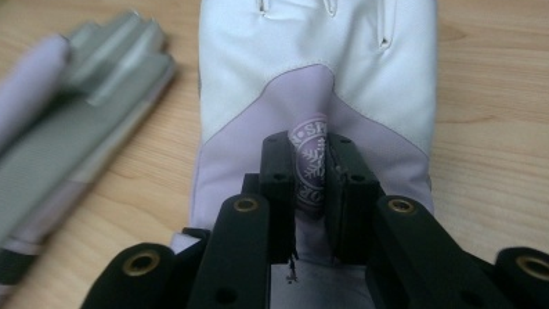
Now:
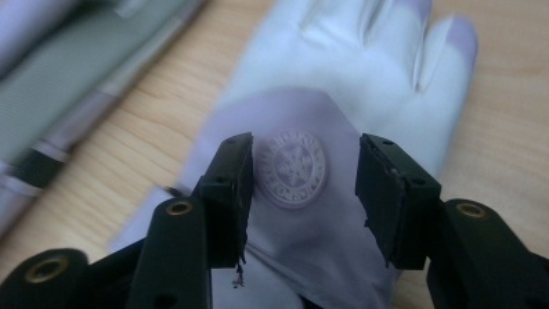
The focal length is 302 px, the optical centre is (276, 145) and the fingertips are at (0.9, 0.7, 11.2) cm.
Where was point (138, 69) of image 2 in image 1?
[110, 154]
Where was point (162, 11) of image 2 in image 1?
[130, 97]
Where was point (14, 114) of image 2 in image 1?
out of view
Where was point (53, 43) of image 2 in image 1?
[28, 139]
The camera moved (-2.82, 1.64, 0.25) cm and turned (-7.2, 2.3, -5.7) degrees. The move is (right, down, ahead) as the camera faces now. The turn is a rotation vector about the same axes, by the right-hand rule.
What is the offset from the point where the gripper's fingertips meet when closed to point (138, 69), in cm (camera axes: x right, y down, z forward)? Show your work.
Match in image 1: (110, 154)
Lens distortion: small
Without the rotation = (110, 154) rotated by (7.2, -2.3, 5.7) degrees = (94, 98)
Disparity in x = 94 - 138 = -44 px
Pixels from centre = 94 - 276 = -182 px
Depth = (focal length * move right - pixels from centre * move ahead) / disparity = (302 * (-2.82) - (-182) * 0.25) / (-44) = (-851.64 - (-45.5)) / (-44) = -806.14 / (-44) = 18.3 cm
Right of the camera = (x - centre x) * depth / focal length = (138 - 276) * 18.3 / 302 = -8.4 cm
Down from the camera = (y - centre y) * depth / focal length = (69 - 145) * 18.3 / 302 = -4.6 cm
Offset = (right, down, depth) - fingertips = (-8.4, -4.6, 18.3) - (0.9, 0.7, 11.2) = (-9.3, -5.3, 7.1) cm
If I closed now, would that point be between the fingertips? no
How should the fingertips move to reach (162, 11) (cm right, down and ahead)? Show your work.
Match in image 1: (130, 97)
Lens distortion: small
Without the rotation = (130, 97) rotated by (7.2, -2.3, 5.7) degrees = (118, 40)
Disparity in x = 118 - 162 = -44 px
Pixels from centre = 118 - 276 = -158 px
Depth = (focal length * move right - pixels from centre * move ahead) / disparity = (302 * (-2.82) - (-158) * 0.25) / (-44) = (-851.64 - (-39.5)) / (-44) = -812.14 / (-44) = 18.5 cm
Right of the camera = (x - centre x) * depth / focal length = (162 - 276) * 18.5 / 302 = -7.0 cm
Down from the camera = (y - centre y) * depth / focal length = (11 - 145) * 18.5 / 302 = -8.2 cm
Offset = (right, down, depth) - fingertips = (-7.0, -8.2, 18.5) - (0.9, 0.7, 11.2) = (-7.9, -8.9, 7.3) cm
If I closed now, would that point be between the fingertips? no
